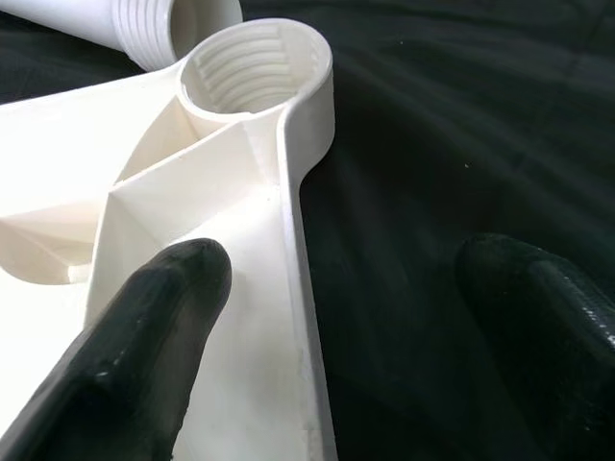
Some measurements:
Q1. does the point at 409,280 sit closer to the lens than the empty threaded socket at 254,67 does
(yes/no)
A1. Yes

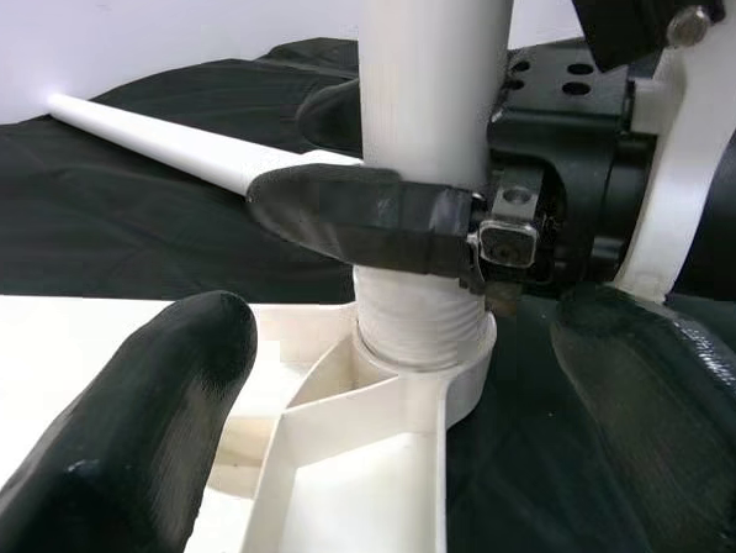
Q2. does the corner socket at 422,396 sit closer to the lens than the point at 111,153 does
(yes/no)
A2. Yes

